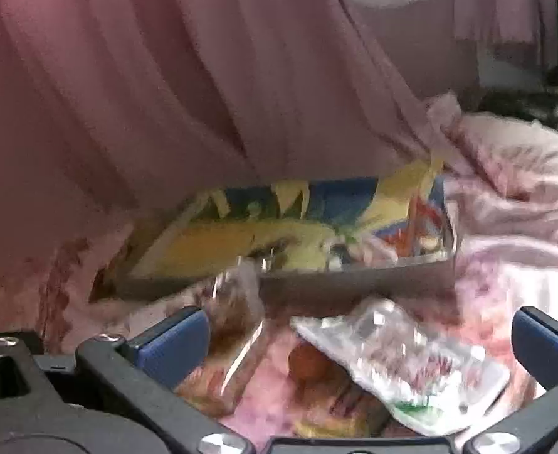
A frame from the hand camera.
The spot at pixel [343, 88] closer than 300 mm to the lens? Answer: no
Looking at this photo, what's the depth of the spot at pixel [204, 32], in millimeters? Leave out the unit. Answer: 688
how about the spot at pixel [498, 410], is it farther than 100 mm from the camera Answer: yes
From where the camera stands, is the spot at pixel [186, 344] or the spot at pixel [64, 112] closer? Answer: spot at pixel [186, 344]
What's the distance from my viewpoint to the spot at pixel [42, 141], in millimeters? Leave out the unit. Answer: 720
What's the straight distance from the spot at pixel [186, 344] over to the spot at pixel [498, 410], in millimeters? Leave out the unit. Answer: 243
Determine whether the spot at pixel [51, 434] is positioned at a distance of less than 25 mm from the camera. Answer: no
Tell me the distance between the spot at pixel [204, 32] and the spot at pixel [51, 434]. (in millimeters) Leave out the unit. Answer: 716
